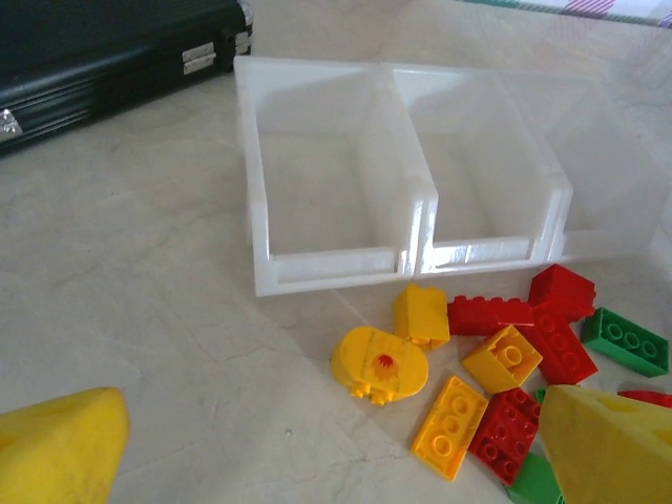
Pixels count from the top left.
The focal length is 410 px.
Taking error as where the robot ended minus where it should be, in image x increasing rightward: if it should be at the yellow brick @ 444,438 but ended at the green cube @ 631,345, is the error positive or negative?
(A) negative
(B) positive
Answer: B
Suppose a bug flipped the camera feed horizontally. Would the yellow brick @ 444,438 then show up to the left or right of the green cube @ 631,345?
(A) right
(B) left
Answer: A
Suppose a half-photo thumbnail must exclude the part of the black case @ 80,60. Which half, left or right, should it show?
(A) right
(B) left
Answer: A
